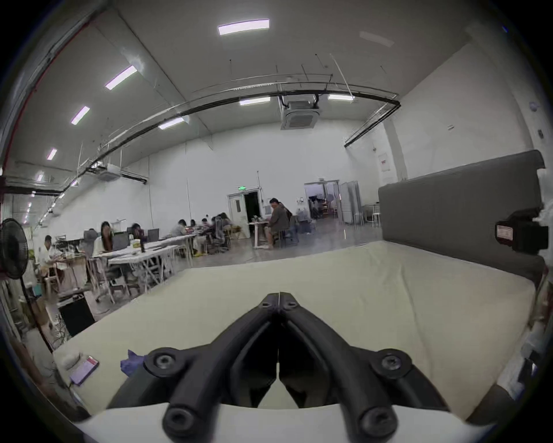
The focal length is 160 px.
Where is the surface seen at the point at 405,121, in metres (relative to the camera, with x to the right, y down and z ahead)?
(5.930, -4.631, 5.074)

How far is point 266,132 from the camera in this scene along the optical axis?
280.86 inches

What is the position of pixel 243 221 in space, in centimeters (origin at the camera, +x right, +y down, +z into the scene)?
(-149.5, -0.4, 728.0)

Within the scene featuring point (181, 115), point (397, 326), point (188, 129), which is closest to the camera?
point (397, 326)

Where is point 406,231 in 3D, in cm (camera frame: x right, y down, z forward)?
(102.1, 7.7, 103.4)

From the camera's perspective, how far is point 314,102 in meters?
3.367

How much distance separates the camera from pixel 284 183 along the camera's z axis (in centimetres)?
727.8

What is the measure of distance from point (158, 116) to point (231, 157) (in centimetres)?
378.4

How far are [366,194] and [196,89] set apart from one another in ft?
27.781

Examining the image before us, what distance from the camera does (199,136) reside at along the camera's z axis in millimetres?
5711

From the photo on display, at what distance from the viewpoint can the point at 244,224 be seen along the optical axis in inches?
286.90

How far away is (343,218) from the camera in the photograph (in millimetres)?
7231

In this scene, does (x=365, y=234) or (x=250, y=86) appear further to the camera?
(x=365, y=234)

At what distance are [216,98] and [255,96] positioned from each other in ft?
8.064

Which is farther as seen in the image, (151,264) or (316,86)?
(316,86)

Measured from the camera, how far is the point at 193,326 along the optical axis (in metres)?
0.529

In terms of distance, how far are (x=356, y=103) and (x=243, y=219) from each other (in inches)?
295.96

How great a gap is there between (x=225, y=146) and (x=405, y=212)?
782.9 cm

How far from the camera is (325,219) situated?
7.850 m

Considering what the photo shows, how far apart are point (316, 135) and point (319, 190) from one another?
2762mm

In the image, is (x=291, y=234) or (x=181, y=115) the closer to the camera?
(x=181, y=115)

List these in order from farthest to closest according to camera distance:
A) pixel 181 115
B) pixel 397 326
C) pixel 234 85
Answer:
pixel 234 85, pixel 181 115, pixel 397 326

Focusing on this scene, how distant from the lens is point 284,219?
437.1 centimetres
